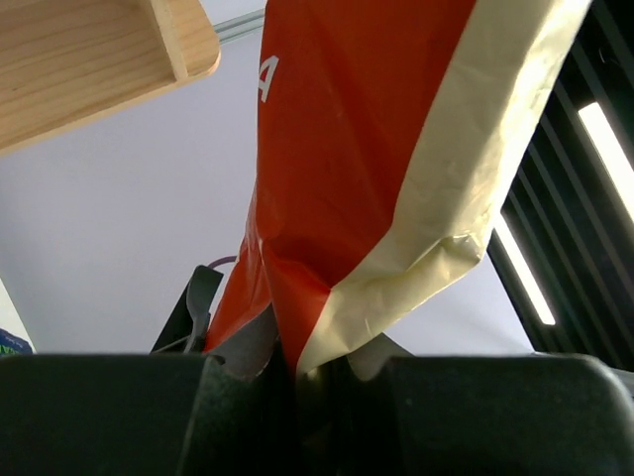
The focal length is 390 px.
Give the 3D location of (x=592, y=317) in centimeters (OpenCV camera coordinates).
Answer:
(172.6, 47.9, 240.2)

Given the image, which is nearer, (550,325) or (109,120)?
(109,120)

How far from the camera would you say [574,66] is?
2058 millimetres

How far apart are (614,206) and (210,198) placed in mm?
2283

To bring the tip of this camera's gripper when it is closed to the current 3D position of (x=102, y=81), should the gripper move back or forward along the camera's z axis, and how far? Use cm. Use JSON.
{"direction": "forward", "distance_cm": 27.6}

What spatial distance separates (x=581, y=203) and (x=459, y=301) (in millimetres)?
1855

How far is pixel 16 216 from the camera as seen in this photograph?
770 millimetres

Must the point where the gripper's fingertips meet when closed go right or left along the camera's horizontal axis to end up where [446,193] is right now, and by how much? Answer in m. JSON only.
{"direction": "right", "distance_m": 0.025}

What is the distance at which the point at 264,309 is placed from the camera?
0.109 meters

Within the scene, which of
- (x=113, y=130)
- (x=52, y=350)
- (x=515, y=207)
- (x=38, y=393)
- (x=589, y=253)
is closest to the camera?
(x=38, y=393)

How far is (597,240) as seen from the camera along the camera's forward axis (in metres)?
2.245

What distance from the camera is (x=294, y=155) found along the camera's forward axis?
8.9 cm

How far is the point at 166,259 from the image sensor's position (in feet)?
2.671

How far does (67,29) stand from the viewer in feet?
1.391

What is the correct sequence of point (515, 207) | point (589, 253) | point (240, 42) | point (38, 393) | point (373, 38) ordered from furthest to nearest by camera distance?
point (515, 207) → point (589, 253) → point (240, 42) → point (373, 38) → point (38, 393)

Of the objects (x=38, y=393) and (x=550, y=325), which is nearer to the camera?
(x=38, y=393)

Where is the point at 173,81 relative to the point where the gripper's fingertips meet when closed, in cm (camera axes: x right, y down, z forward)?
(-16.2, -20.1, 28.7)

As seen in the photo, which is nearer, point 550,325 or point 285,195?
point 285,195

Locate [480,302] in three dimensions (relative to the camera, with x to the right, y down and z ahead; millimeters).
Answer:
(397, 149, 939)

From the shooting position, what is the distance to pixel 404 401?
0.034 meters

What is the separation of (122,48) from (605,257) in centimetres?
263.7

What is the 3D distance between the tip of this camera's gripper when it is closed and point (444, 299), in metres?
0.839

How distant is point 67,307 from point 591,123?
2.493m

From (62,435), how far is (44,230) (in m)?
0.921

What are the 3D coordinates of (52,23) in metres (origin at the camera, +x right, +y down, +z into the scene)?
(-0.293, -0.241, 0.422)

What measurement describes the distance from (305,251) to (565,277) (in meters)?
2.955

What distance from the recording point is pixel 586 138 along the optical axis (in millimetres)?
2113
